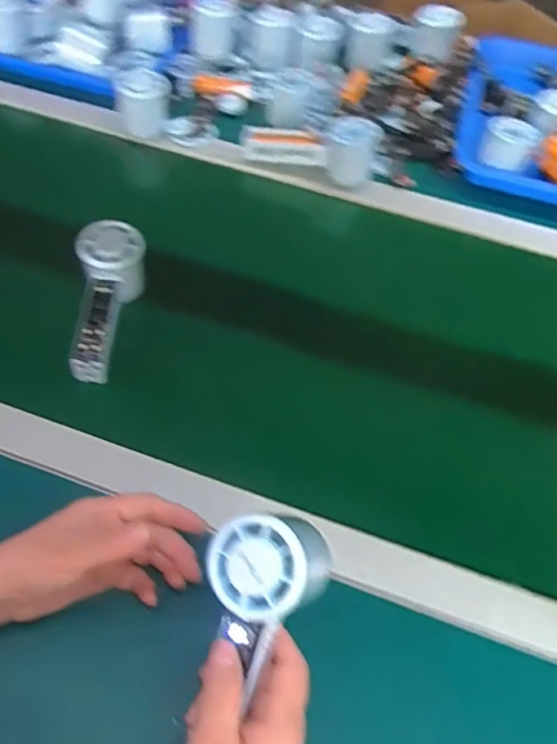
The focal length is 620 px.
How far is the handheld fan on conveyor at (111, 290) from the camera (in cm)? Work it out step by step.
Edge pixels: (112, 220), (102, 385)
Real size: about 15.1 cm
Size in pixels = sqrt((112 - 102)^2 + (385 - 220)^2) = 165 px
Distance from the camera = focal length * real size / size in pixels = 620 * 15.1 / 165 = 56.7 cm
